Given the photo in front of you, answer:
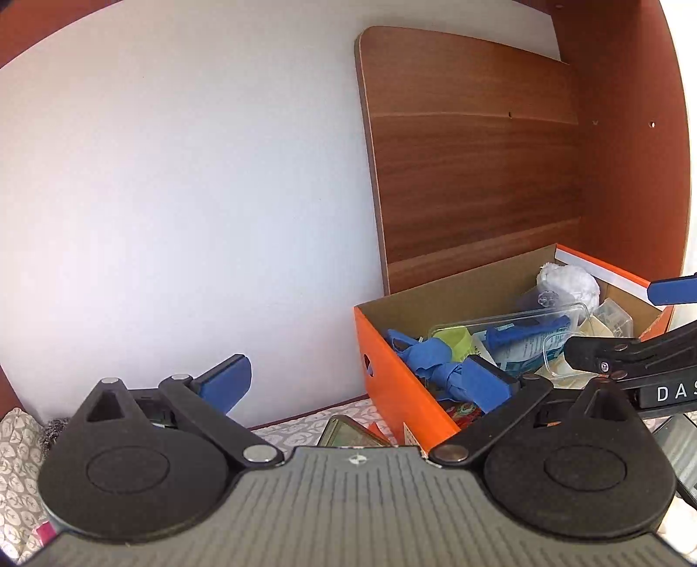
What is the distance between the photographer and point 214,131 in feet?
0.684

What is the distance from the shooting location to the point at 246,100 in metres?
0.209

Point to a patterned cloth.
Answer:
(18, 441)

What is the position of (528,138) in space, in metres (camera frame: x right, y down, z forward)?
(0.176, -0.148, 0.289)

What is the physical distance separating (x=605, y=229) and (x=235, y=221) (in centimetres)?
41.9

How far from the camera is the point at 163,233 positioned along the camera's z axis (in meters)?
0.216

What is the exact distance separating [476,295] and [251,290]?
0.210m

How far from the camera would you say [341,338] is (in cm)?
29.2

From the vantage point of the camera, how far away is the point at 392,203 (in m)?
0.260

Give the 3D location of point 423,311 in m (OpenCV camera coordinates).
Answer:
(0.056, 0.028, 0.292)

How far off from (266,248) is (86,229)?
0.515ft

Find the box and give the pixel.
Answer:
(392, 384)

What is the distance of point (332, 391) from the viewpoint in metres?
0.305

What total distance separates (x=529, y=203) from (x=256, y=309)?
0.293 meters

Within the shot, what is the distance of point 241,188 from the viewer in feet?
0.751

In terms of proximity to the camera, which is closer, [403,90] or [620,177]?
[403,90]

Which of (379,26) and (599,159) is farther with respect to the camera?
(599,159)

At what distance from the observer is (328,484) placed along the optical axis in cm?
5.5
